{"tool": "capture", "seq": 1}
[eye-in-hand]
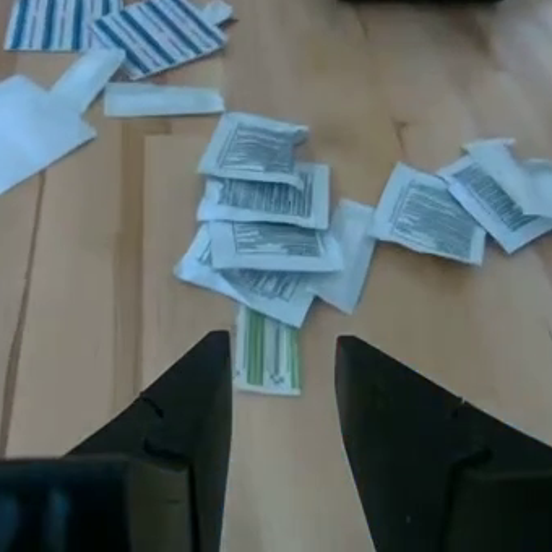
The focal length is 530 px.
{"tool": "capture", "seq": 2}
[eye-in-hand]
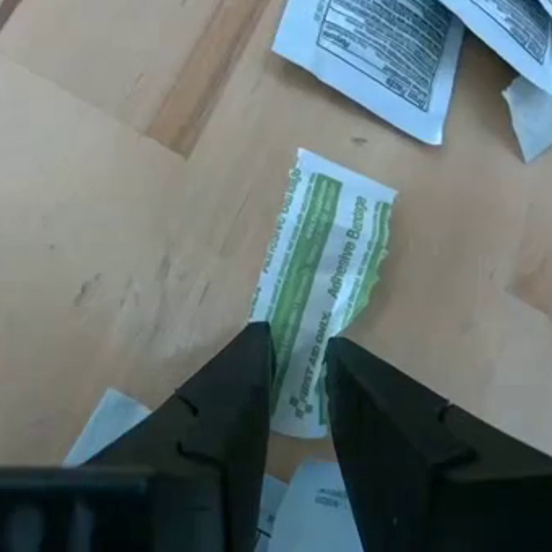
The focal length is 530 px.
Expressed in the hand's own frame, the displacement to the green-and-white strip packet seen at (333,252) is 1 cm to the right, 2 cm up and 1 cm forward.
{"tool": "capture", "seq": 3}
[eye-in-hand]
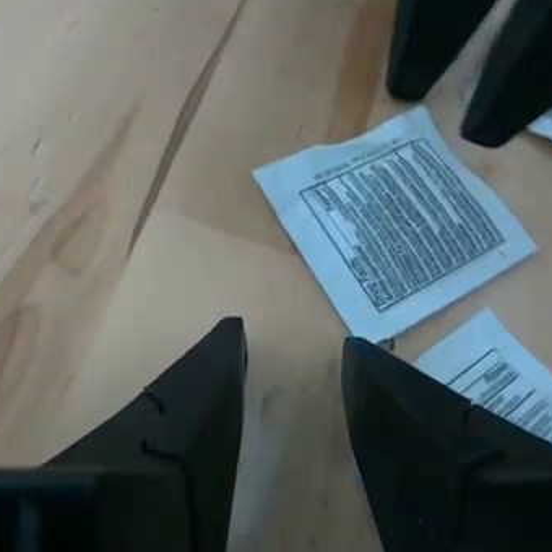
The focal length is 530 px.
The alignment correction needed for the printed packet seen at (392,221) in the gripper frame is 3 cm to the right and 2 cm up.
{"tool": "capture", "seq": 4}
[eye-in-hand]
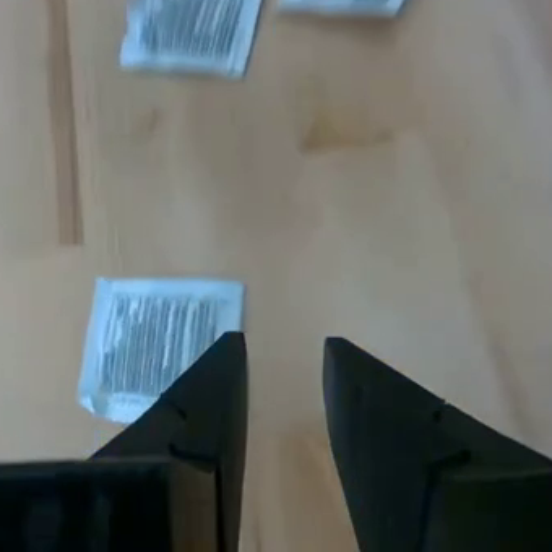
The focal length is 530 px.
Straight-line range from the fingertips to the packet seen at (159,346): 8 cm.
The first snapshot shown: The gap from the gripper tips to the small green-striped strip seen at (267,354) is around 9 cm.
